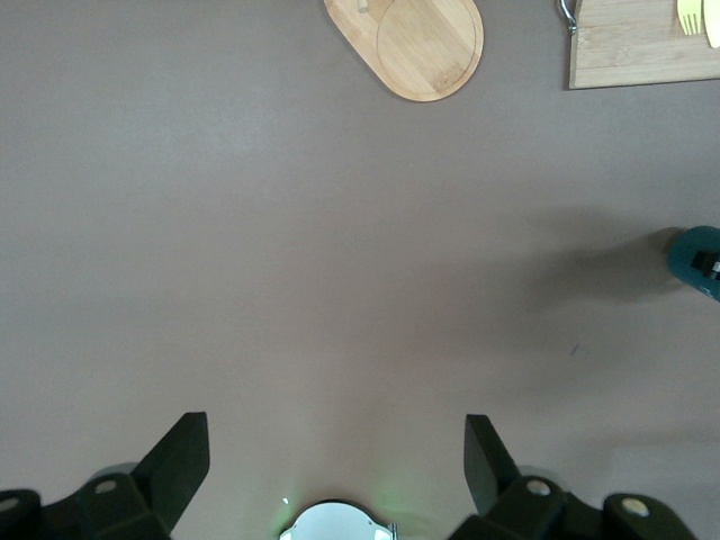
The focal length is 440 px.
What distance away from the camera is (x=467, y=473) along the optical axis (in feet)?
0.48

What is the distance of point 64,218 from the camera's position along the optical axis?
0.60 m

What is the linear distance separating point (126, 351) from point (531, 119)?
2.173 feet

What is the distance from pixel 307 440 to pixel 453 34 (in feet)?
2.00

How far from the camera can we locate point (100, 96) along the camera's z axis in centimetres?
55.9

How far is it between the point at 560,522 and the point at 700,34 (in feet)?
2.10

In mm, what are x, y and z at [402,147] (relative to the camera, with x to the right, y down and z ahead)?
(50, -165, 568)

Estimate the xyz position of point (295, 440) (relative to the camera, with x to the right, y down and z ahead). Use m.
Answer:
(-0.108, 0.263, 0.691)

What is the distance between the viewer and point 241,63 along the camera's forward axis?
545 millimetres

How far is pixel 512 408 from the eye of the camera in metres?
0.67

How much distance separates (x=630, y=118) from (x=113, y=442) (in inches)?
35.26

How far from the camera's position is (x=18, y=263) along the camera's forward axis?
0.62 metres

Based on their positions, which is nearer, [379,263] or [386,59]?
[386,59]

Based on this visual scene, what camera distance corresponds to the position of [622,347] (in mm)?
635

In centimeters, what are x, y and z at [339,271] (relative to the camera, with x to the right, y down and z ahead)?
(-3.4, -0.4, 61.5)

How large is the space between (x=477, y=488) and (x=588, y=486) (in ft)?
2.35

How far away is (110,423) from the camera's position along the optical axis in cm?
69.1

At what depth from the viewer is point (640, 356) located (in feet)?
2.10

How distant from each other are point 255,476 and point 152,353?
0.26m

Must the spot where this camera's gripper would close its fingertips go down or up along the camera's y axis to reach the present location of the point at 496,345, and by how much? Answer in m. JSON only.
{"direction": "down", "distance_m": 0.042}

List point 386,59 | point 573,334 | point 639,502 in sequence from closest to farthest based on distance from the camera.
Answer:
point 639,502 < point 386,59 < point 573,334

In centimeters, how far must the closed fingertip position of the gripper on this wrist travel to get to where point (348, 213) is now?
45.2

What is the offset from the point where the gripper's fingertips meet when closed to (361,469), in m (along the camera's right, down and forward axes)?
(0.007, 0.253, 0.538)

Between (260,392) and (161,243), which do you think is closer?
(161,243)

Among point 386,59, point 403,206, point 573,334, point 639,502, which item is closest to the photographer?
point 639,502

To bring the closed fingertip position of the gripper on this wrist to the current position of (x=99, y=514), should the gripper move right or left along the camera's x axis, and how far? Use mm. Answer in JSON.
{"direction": "left", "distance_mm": 48}
